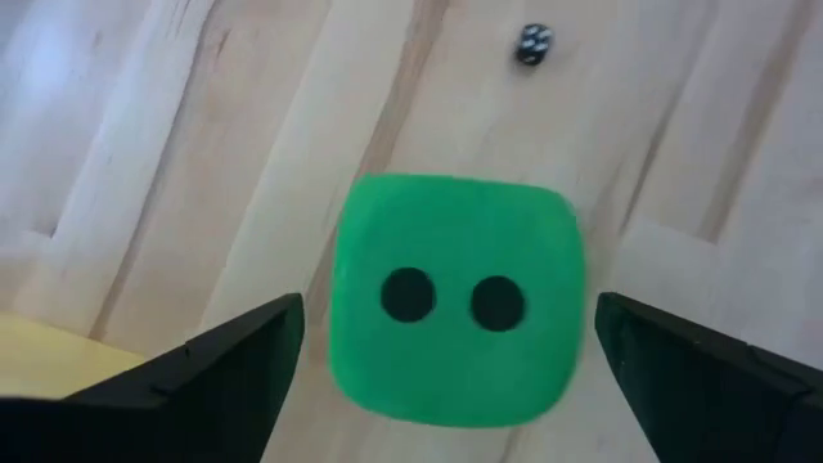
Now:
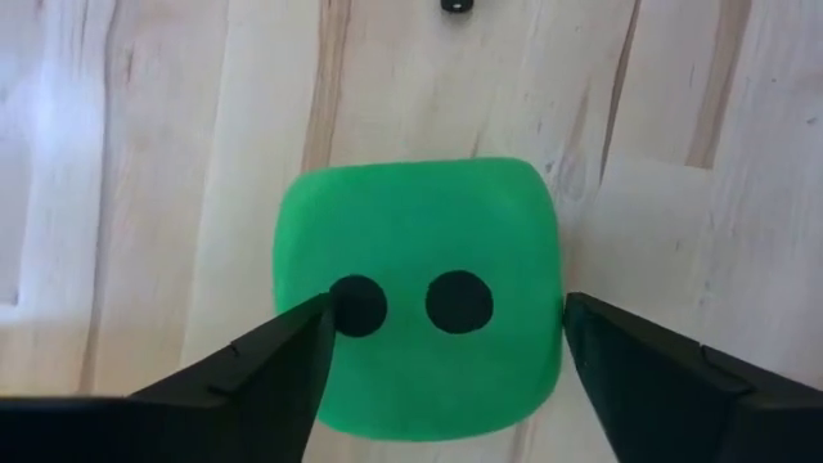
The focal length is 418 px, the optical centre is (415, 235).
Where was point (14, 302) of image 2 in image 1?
[50, 234]
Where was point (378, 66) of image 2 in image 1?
[448, 94]
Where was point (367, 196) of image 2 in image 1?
[450, 200]
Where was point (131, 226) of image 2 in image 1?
[185, 186]
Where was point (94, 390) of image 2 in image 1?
[105, 336]
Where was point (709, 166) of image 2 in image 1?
[715, 243]
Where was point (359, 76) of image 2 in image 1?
[429, 99]
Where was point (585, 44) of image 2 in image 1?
[630, 116]
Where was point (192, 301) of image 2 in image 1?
[226, 267]
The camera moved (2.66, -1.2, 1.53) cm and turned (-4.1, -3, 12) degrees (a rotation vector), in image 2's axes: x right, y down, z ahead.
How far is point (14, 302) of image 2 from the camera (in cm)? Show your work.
Match in image 1: (50, 234)
Lens distortion: small
Without the rotation = (50, 234) rotated by (4.1, 3, -12) degrees = (92, 275)
Parallax in x = 92 - 14 = 78 px
Pixels from centre = 92 - 415 = -323 px
Depth = (focal length × move right - pixels from centre × move ahead) / parallax = (418 × 2.66 - (-323) × 1.53) / 78 = (1111.88 - (-494.19)) / 78 = 1606.07 / 78 = 20.6 cm
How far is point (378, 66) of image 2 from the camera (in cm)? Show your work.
Match in image 1: (448, 94)
Lens distortion: small
Without the rotation = (448, 94) rotated by (4.1, 3, -12) degrees = (437, 53)
Parallax in x = 437 - 378 = 59 px
Pixels from centre = 437 - 415 = 22 px
Depth = (focal length × move right - pixels from centre × move ahead) / parallax = (418 × 2.66 - 22 × 1.53) / 59 = (1111.88 - 33.66) / 59 = 1078.22 / 59 = 18.3 cm
